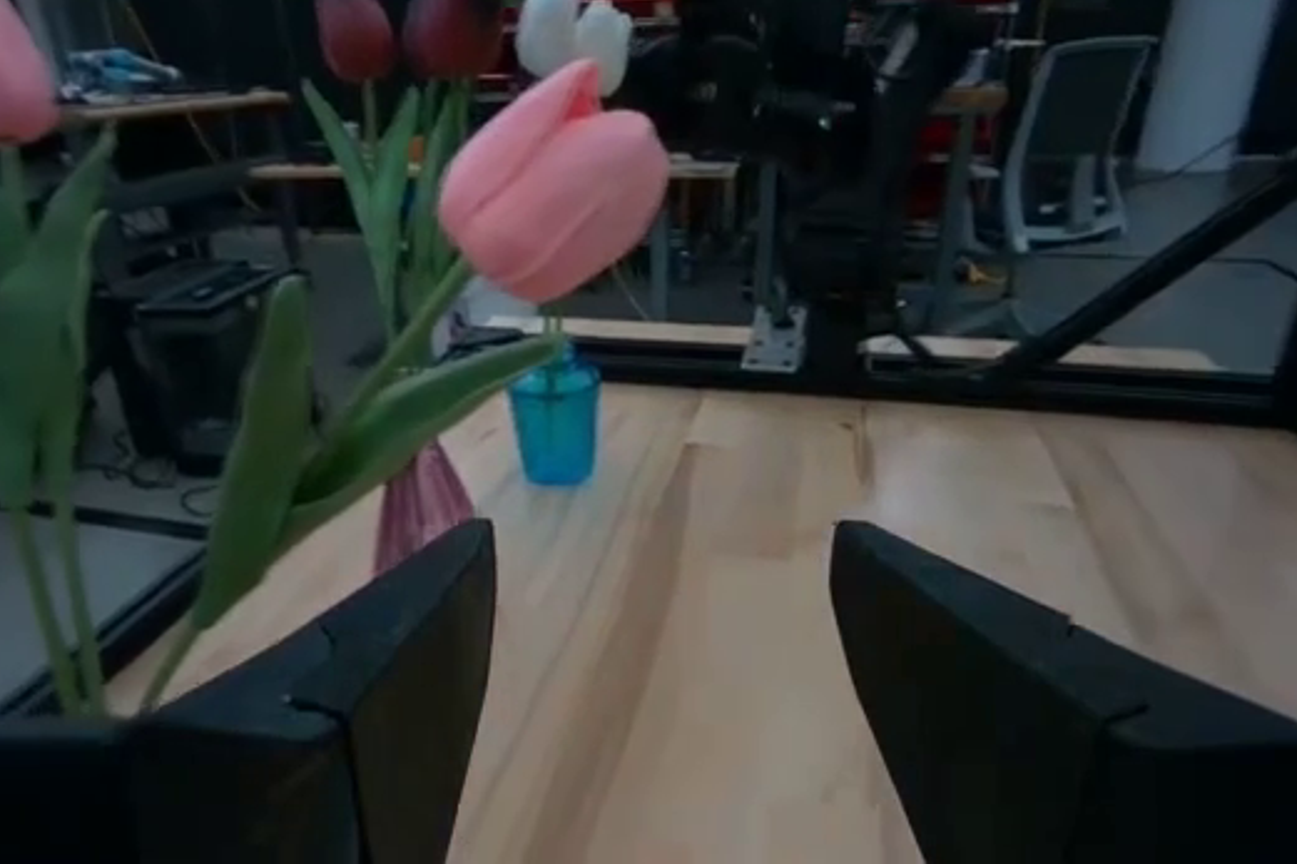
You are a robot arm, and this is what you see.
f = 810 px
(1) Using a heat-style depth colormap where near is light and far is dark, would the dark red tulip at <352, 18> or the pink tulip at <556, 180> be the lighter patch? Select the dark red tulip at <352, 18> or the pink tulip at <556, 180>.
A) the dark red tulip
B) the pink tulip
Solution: B) the pink tulip
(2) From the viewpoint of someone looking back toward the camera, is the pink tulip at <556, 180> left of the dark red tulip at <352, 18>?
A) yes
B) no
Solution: A) yes
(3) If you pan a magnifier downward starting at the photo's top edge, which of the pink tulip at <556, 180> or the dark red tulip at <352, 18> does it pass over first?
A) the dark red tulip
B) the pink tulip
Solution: A) the dark red tulip
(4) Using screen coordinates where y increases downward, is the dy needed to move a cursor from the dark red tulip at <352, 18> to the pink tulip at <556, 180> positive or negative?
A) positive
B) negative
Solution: A) positive
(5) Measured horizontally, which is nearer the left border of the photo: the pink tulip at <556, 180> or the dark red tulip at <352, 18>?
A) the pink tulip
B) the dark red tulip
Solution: B) the dark red tulip
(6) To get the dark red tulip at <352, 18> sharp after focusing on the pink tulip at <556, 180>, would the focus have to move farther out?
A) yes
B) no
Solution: A) yes
